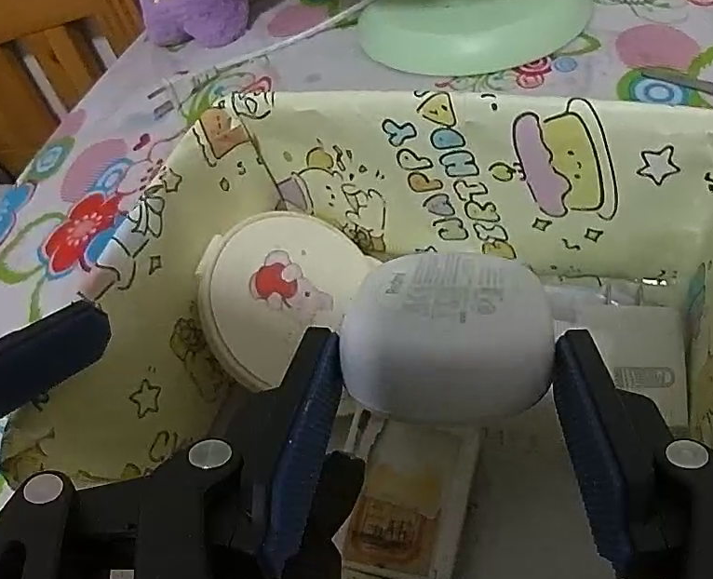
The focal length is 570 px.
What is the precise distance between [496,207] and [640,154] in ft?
0.18

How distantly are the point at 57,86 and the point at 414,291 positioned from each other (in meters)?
0.76

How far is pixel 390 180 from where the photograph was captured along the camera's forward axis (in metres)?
0.20

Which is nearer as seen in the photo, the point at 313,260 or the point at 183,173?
the point at 183,173

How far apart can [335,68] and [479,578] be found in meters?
0.33

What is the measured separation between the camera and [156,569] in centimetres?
6.2

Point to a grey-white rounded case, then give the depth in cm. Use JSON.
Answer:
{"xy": [451, 345], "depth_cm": 10.7}

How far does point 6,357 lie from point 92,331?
3.0cm

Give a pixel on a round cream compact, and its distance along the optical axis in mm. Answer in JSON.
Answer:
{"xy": [265, 299], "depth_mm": 209}

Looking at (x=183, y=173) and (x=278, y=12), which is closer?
(x=183, y=173)

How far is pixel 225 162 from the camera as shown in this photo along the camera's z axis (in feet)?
0.69

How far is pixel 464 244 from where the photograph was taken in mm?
216

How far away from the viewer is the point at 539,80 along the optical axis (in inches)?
12.44

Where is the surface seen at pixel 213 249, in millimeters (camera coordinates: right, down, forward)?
(-53, -14, 208)

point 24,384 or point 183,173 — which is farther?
point 183,173

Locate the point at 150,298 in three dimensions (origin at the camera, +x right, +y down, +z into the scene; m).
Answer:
(-0.070, 0.005, 0.186)

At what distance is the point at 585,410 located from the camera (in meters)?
0.09

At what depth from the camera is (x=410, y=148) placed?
0.618 feet

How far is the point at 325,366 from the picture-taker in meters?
0.11
